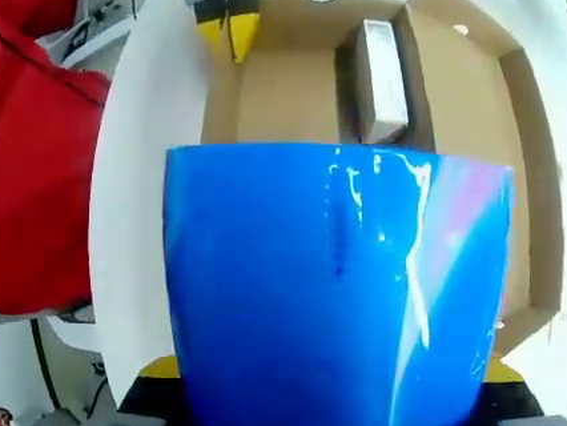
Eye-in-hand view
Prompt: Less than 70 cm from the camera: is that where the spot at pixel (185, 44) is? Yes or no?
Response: yes

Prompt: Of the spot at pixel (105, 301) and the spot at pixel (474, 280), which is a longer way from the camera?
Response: spot at pixel (105, 301)

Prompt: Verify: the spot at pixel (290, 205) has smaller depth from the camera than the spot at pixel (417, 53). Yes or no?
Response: yes

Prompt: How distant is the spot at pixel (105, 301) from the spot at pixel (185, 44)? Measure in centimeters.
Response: 30.7

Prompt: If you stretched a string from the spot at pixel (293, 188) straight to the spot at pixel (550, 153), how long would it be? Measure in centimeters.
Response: 29.5

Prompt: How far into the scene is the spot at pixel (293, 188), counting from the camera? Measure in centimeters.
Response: 6.1

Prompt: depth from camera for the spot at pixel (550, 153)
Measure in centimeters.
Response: 18.1

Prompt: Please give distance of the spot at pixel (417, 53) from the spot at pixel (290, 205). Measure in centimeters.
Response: 20.4

